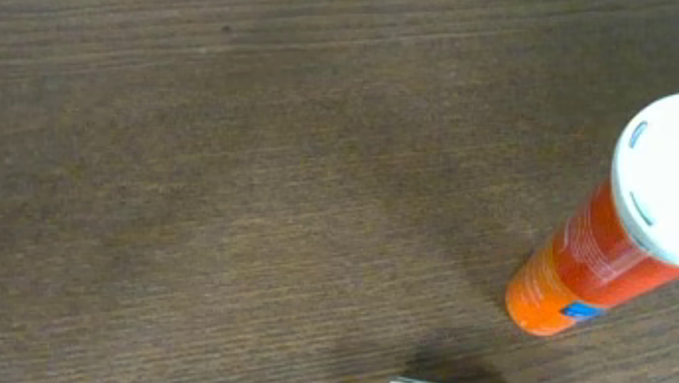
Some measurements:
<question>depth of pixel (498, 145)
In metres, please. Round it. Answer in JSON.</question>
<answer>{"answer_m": 0.26}</answer>
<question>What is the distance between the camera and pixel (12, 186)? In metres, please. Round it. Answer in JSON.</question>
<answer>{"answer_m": 0.27}</answer>
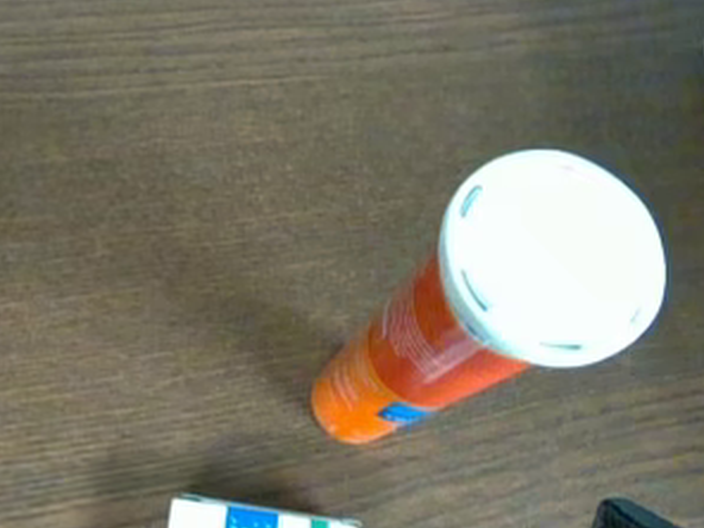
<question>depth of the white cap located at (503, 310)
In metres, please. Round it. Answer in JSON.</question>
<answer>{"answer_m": 0.12}</answer>
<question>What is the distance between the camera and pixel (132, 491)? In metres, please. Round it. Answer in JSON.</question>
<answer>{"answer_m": 0.22}</answer>
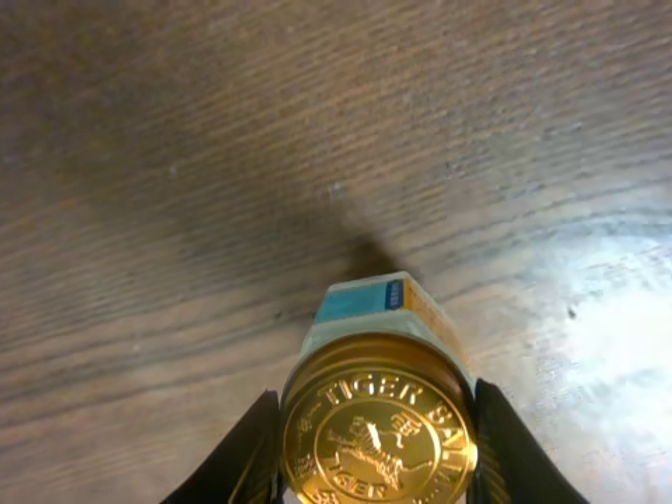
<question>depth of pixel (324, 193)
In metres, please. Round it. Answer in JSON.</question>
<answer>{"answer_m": 0.13}</answer>
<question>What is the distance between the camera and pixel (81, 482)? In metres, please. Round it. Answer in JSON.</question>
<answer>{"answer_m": 0.17}</answer>
